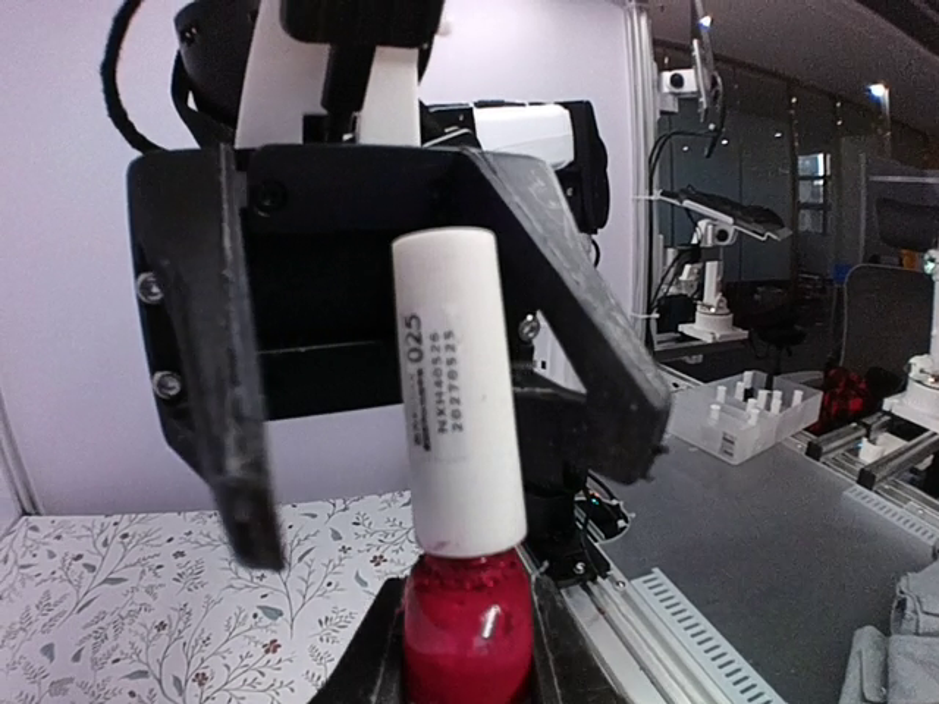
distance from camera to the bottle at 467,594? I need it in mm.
62
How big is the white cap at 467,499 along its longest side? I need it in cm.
4
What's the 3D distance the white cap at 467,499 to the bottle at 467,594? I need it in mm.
14
